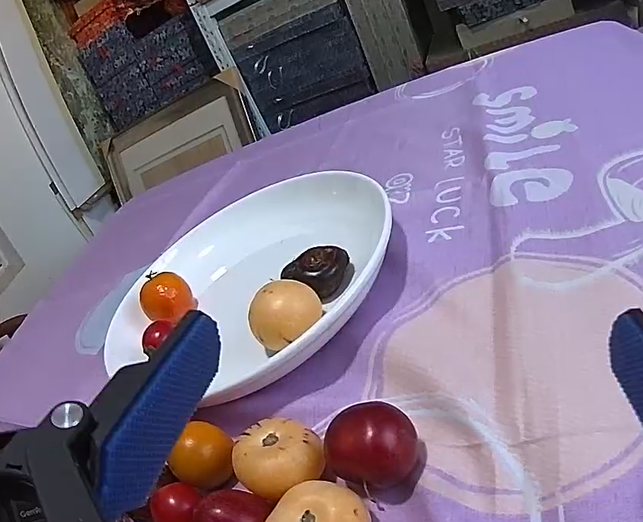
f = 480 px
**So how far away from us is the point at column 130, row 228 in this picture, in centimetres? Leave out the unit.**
73.9

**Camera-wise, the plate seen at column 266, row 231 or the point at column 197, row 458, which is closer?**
point at column 197, row 458

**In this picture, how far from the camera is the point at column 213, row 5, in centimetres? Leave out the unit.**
131.1

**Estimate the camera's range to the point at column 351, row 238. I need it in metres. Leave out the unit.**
0.365

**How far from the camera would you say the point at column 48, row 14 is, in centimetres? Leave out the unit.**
145.1

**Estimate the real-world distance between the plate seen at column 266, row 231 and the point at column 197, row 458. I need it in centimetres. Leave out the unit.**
25.6

